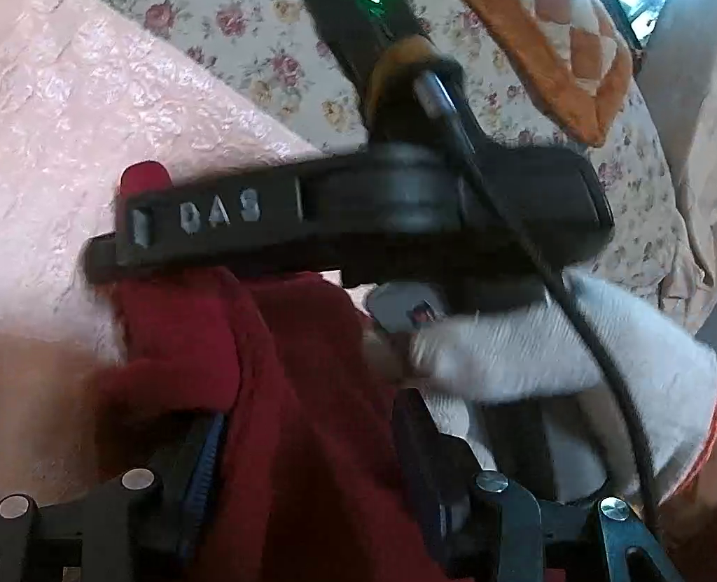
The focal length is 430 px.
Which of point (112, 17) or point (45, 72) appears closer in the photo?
point (45, 72)

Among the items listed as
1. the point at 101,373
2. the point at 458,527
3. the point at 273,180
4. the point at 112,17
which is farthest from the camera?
the point at 112,17

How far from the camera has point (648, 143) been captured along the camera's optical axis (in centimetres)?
59.7

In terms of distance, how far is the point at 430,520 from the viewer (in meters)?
0.076

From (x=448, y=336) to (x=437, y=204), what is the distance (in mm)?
42

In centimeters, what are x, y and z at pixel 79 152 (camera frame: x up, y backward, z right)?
(8.4, -20.8, -16.3)

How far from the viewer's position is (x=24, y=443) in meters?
0.100

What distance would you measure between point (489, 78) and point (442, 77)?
0.380 meters

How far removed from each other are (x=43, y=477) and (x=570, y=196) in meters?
0.167

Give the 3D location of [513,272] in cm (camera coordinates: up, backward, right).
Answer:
(0.5, -10.6, 4.0)

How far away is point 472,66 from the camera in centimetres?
40.2

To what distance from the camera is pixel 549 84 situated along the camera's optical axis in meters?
0.441

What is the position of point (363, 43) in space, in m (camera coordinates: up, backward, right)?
(0.071, -0.110, 0.003)

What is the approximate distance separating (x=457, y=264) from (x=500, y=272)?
1.2cm

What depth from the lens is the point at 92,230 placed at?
0.189 m

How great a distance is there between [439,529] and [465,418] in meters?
0.058

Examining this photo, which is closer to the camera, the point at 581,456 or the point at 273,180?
the point at 273,180

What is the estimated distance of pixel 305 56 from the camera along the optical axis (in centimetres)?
32.6

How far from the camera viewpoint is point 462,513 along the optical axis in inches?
2.86

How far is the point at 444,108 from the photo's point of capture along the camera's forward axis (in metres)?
0.100

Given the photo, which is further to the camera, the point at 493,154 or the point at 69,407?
the point at 69,407

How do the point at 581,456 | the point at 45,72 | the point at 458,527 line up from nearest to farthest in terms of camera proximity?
the point at 458,527, the point at 581,456, the point at 45,72

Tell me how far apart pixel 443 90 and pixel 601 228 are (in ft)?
0.171
